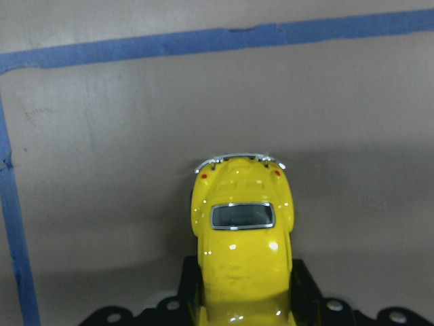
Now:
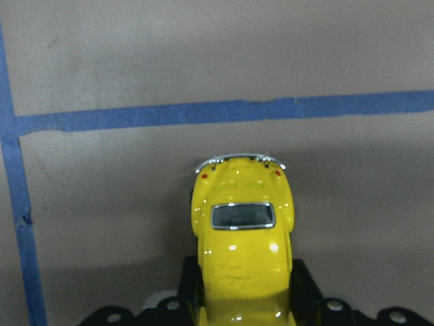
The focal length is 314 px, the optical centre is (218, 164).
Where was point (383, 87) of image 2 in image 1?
[367, 9]
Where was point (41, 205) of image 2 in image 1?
[22, 147]
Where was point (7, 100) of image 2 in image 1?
out of view
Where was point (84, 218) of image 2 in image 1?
[66, 158]
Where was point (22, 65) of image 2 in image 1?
out of view
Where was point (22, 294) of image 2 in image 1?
[6, 241]
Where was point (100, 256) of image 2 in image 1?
[84, 198]
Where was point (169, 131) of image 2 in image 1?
[150, 63]
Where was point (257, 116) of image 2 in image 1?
[239, 44]
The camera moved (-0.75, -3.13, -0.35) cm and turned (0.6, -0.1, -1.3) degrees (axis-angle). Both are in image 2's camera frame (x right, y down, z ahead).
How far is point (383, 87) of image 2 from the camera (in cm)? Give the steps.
In image 1: (367, 9)
Lens distortion: small
Corrected for the turn = (367, 9) rotated by (-0.6, 0.1, 1.3) degrees = (370, 16)
Shift in y = 16 - 87 = -71 px
Pixels from centre = 16 - 164 = -148 px
Depth = (focal length * move down - pixels from centre * move ahead) / shift = (314 * (-3.13) - (-148) * (-0.35)) / (-71) = (-982.82 - 51.8) / (-71) = -1034.62 / (-71) = 14.6 cm
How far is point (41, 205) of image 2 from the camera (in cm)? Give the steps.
In image 1: (22, 147)
Lens distortion: small
Corrected for the turn = (22, 147) rotated by (-0.6, 0.1, 1.3) degrees = (23, 146)
Shift in y = 146 - 205 = -59 px
Pixels from centre = 146 - 164 = -18 px
Depth = (focal length * move down - pixels from centre * move ahead) / shift = (314 * (-3.13) - (-18) * (-0.35)) / (-59) = (-982.82 - 6.3) / (-59) = -989.12 / (-59) = 16.8 cm
